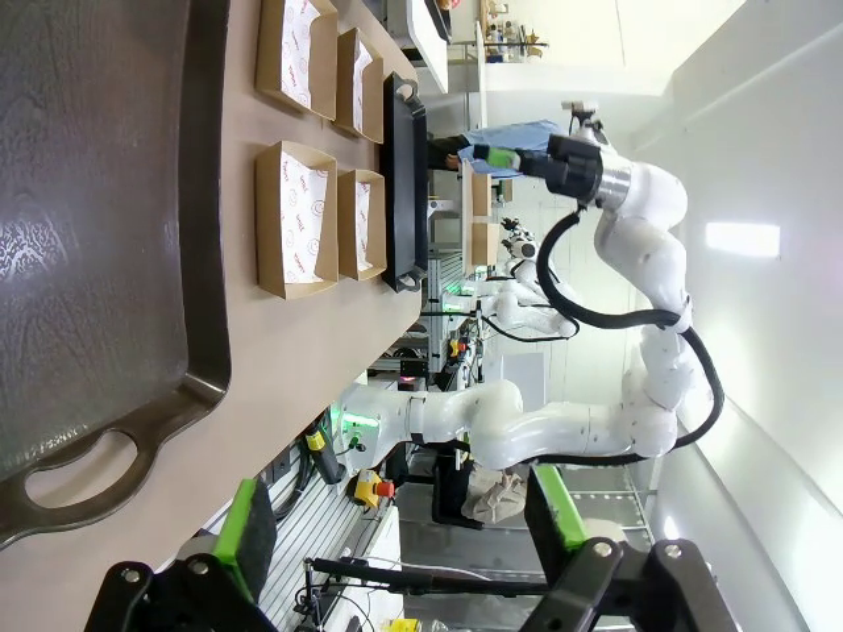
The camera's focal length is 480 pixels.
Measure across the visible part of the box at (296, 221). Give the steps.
Real size ~ 15.8 cm
Opposite edges: (295, 143), (297, 298)
Apparent size = sqrt((297 - 295)**2 + (298 - 143)**2) = 155 px
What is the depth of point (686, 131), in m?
3.514
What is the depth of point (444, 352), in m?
2.681
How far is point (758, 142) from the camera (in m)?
2.406
